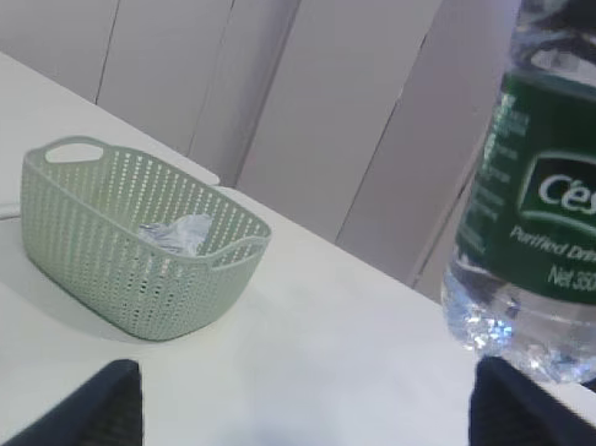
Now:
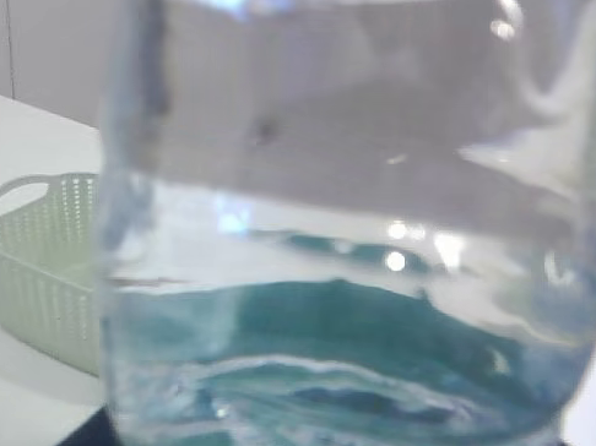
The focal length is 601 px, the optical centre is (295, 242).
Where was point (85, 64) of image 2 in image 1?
[162, 104]
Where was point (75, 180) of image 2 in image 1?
[127, 154]
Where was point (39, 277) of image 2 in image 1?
[75, 206]
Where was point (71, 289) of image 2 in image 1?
[99, 221]
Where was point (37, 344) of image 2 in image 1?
[55, 275]
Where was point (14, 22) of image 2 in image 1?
[110, 52]
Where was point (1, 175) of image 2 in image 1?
[64, 153]
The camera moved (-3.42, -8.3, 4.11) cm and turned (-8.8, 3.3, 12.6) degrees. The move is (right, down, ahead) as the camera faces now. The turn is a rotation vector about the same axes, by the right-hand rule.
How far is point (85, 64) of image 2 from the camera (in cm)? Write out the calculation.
Same point in image 1: (162, 104)
Lens distortion: small
With the camera's turn undone = (162, 104) rotated by (8.8, -3.3, -12.6) degrees = (79, 39)
Disparity in y = 39 - 64 = -25 px
Pixels from centre = 39 - 242 = -203 px
Depth = (focal length * move down - pixels from centre * move ahead) / disparity = (601 * (-8.3) - (-203) * 4.11) / (-25) = (-4988.3 - (-834.33)) / (-25) = -4153.97 / (-25) = 166.2 cm
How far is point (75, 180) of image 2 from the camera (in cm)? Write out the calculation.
Same point in image 1: (127, 154)
Lens distortion: small
With the camera's turn undone = (127, 154) rotated by (8.8, -3.3, -12.6) degrees = (57, 100)
Disparity in y = 100 - 180 = -80 px
Pixels from centre = 100 - 242 = -142 px
Depth = (focal length * move down - pixels from centre * move ahead) / disparity = (601 * (-8.3) - (-142) * 4.11) / (-80) = (-4988.3 - (-583.62)) / (-80) = -4404.68 / (-80) = 55.1 cm
